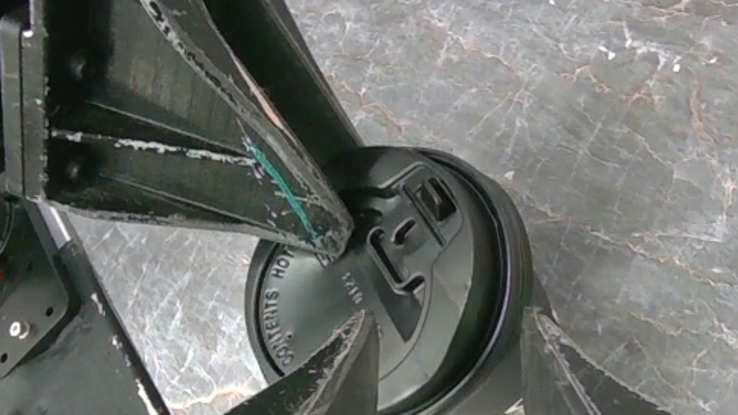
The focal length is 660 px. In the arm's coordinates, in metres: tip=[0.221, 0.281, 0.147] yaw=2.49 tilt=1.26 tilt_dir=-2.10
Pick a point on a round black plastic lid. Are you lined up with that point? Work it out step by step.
Round black plastic lid: at (417, 273)
Where the gripper would land if lowered straight down: (484, 350)
Error right in the image: about -0.018 m
Error up in the image: about 0.022 m
Image right, in the arm's axes = (cos(yaw), sin(yaw)) = (cos(2.49), sin(2.49)) = (-0.795, 0.606)
Image up, in the arm's axes = (-sin(yaw), cos(yaw)) = (-0.606, -0.795)
Move = error right * image right + error up * image up = -0.018 * (-0.795, 0.606) + 0.022 * (-0.606, -0.795) = (0.001, -0.028) m
Goal = tip + move = (0.221, 0.281) + (0.001, -0.028) = (0.222, 0.253) m
Distance to move = sqrt(0.001^2 + (-0.028)^2) = 0.028 m
Lined up (within 0.02 m)? 0.028 >= 0.02, so no
